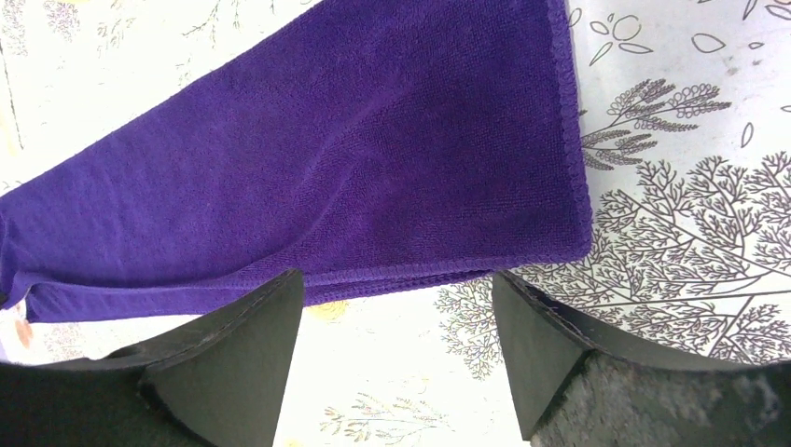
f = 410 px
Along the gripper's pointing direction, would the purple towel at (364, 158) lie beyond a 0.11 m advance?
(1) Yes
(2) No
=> (2)
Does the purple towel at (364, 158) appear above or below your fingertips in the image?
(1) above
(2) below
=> (1)
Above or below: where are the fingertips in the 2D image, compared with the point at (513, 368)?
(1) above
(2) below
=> (1)
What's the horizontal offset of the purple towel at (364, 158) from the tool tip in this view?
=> 1.6 cm left.
